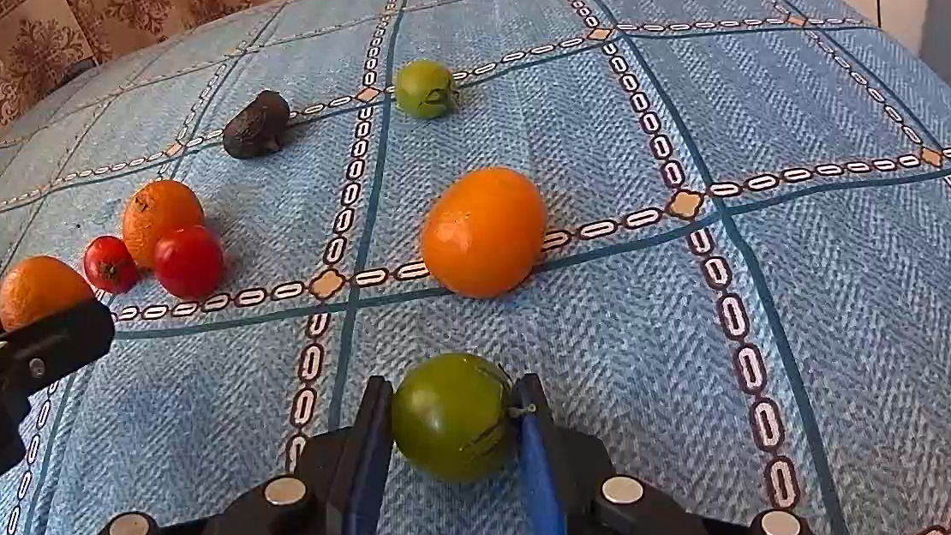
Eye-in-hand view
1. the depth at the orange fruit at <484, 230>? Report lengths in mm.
Depth: 147 mm.
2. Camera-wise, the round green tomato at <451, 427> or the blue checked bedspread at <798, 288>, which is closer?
Pretty sure it's the round green tomato.
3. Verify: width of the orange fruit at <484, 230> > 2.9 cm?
Yes
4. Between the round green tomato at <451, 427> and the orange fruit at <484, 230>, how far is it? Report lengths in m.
approx 0.061 m
